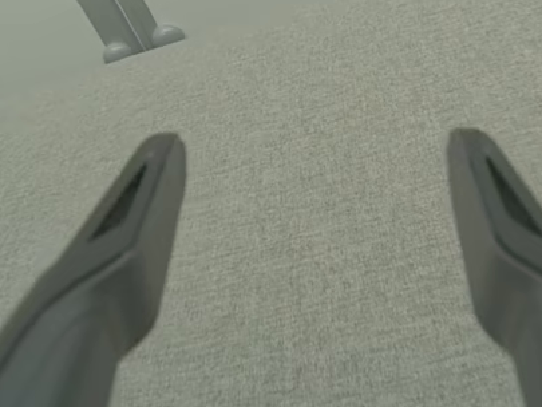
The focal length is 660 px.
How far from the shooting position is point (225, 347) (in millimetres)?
244

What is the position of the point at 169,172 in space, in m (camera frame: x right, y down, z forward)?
(-0.015, -0.005, 0.100)

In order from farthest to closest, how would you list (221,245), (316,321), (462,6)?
(462,6)
(221,245)
(316,321)

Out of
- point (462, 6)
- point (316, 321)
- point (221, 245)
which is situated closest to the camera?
point (316, 321)

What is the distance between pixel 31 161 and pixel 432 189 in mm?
239

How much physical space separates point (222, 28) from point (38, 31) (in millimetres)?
453

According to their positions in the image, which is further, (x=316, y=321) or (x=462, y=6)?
(x=462, y=6)

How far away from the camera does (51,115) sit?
42.4 cm

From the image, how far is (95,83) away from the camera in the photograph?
443mm

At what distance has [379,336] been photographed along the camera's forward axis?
226 mm

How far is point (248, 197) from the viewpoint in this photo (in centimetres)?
29.3

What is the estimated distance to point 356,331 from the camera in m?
0.230

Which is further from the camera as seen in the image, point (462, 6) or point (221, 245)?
point (462, 6)

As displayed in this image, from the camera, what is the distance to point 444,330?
219 millimetres

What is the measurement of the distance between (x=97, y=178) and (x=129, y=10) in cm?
50.0

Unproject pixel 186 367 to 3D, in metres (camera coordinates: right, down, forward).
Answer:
(-0.030, 0.057, 0.245)

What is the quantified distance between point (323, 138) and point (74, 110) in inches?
7.50

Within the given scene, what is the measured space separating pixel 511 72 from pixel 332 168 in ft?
0.307

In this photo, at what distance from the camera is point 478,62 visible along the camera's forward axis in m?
0.304

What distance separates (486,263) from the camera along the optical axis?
8.8 centimetres

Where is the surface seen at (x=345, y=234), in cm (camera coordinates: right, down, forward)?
(2.9, 1.2, 25.9)

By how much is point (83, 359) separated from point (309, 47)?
1.054 ft
